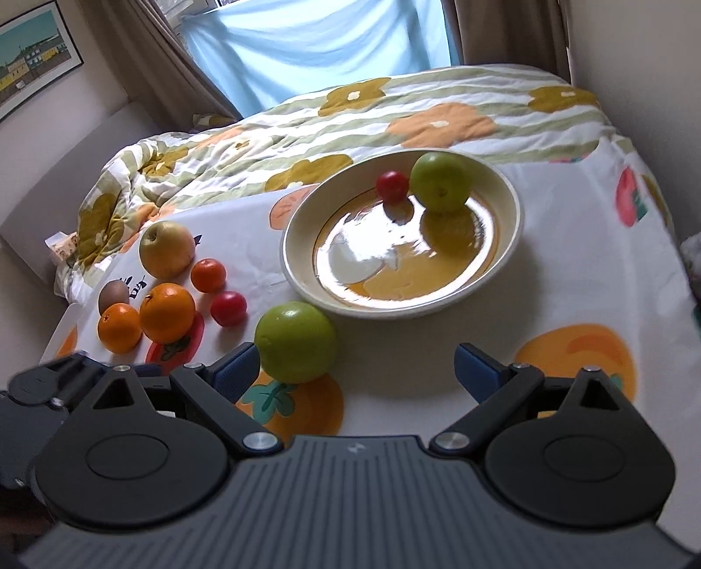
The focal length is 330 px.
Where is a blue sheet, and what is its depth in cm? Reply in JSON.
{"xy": [266, 52], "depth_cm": 135.6}
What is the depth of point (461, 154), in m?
0.284
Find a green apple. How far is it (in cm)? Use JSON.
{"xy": [295, 342], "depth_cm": 19.5}
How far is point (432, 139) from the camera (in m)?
0.738
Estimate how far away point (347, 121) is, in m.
0.967
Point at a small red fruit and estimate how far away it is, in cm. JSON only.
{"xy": [227, 310], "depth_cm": 26.5}
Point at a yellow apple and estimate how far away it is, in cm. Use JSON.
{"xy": [166, 247], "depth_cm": 33.5}
